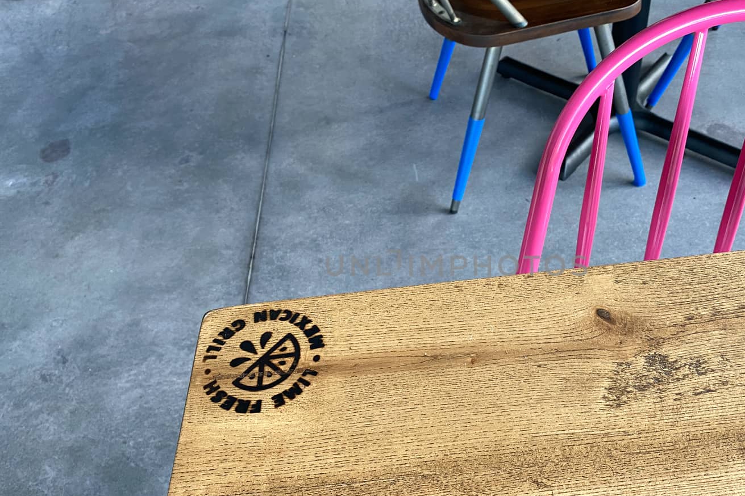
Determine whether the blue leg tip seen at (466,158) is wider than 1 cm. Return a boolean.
true
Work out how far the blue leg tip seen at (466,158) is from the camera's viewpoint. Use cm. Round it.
Looking through the camera, the blue leg tip seen at (466,158) is about 212 cm away.
